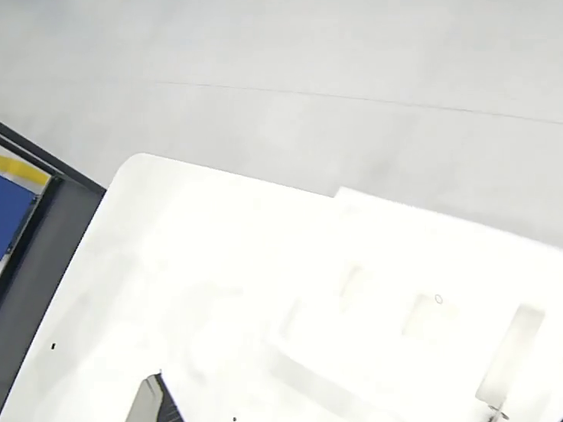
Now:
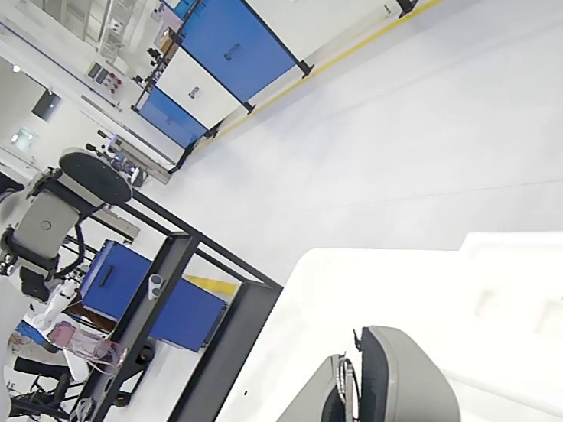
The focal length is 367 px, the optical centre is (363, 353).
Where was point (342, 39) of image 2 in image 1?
out of view
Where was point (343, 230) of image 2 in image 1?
[196, 118]
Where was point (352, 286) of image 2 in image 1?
[192, 223]
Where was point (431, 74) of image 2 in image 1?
out of view
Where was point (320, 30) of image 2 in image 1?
out of view
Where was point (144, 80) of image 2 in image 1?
out of view
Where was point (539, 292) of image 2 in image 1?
[411, 282]
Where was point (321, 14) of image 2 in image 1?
out of view
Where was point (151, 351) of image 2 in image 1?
out of view
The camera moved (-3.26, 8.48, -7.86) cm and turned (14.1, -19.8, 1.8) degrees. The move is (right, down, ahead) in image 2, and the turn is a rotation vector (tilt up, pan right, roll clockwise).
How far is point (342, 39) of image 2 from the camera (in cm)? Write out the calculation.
In image 1: out of view, so can't triangulate
Estimated depth ≈ 313.1 cm
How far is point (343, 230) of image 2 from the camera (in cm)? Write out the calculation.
In image 1: (196, 118)
Lens distortion: too large to triangulate
Estimated depth ≈ 192.4 cm
